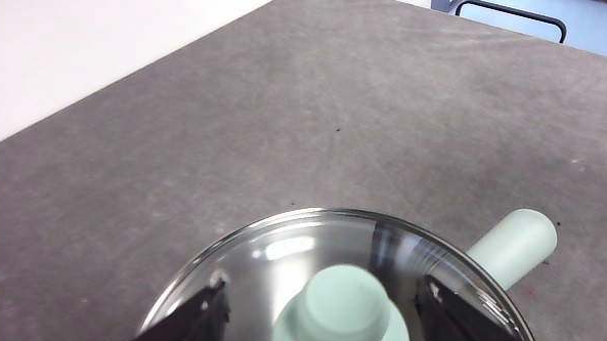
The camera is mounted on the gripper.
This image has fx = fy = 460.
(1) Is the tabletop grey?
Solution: Yes, the tabletop is grey.
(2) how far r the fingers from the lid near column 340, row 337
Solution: ~3.2 cm
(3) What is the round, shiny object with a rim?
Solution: It looks like a pot or pan with a lid on it.
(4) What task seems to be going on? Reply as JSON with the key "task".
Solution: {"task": "grasping the knob of a lid"}
